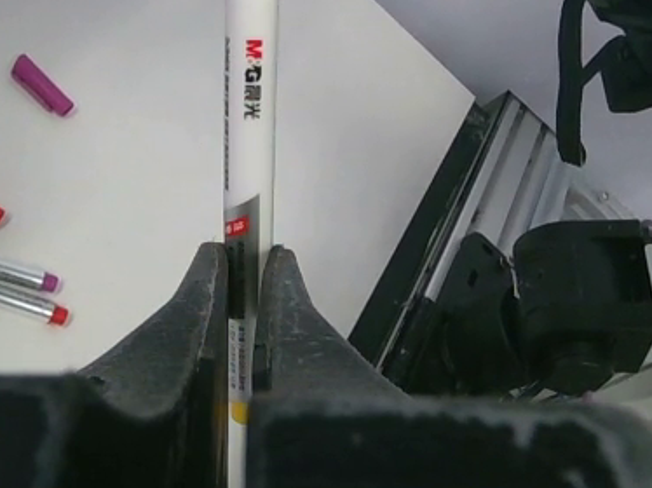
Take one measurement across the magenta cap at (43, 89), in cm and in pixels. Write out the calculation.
Physical size ≈ 4.1 cm
Edge pixels: (16, 62), (67, 113)
Apparent size = √((67 - 16)² + (113 - 62)²) = 72 px
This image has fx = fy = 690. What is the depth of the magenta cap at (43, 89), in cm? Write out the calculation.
Depth = focal length · physical size / apparent size = 690 · 4.1 / 72 = 39.3 cm
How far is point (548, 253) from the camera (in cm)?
38.6
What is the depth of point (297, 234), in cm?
45.6
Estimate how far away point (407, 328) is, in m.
0.46
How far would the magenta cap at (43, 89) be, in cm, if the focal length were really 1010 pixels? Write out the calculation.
Depth = focal length · physical size / apparent size = 1010 · 4.1 / 72 = 57.5 cm
